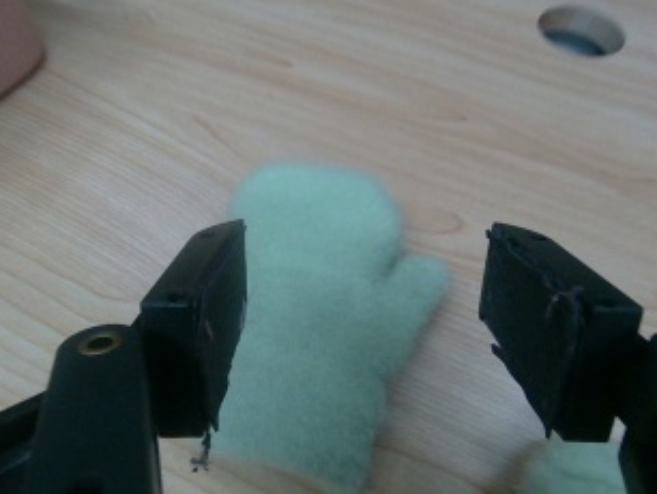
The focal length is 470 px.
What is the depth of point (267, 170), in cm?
18.9
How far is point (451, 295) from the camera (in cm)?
18.5
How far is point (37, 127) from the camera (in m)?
0.23
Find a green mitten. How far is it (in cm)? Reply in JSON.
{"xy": [346, 295], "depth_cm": 16.4}
